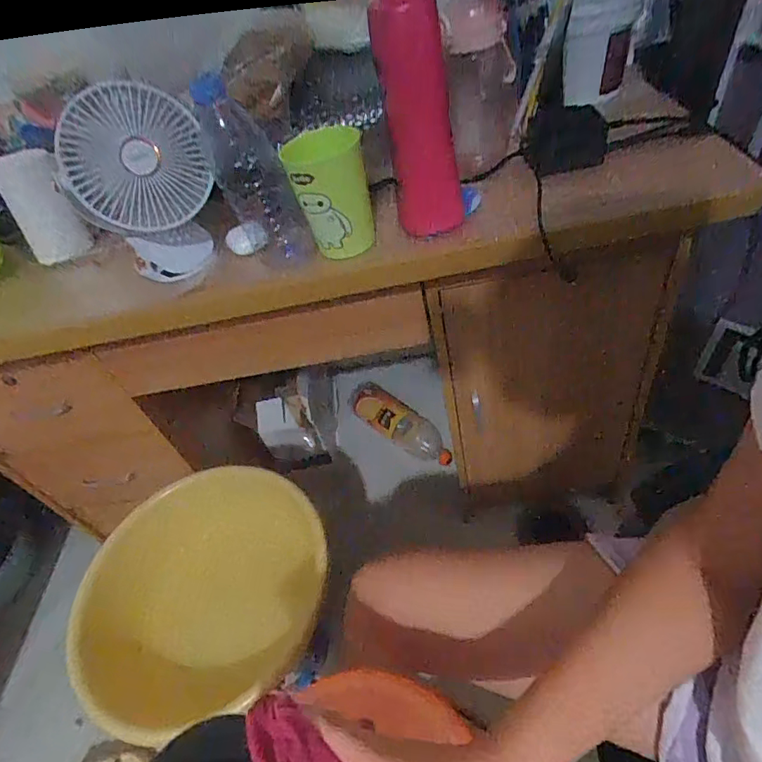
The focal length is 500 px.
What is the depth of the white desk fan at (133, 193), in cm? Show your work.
Opposite edges: (139, 80), (140, 274)
Real span ≈ 21.6 cm
Apparent span = √((140 − 139)² + (274 − 80)²) = 194 px
Distance = focal length × real span / apparent span = 500 × 21.6 / 194 = 55.7 cm
